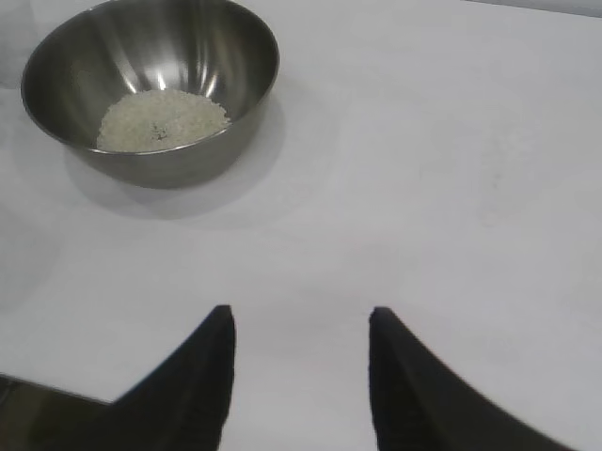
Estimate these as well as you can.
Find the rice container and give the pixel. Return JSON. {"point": [150, 84]}
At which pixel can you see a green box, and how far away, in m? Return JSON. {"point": null, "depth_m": null}
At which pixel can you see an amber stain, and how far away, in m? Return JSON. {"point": null, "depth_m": null}
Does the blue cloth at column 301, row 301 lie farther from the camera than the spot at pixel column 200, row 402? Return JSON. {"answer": null}
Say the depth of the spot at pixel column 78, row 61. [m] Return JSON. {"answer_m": 0.344}
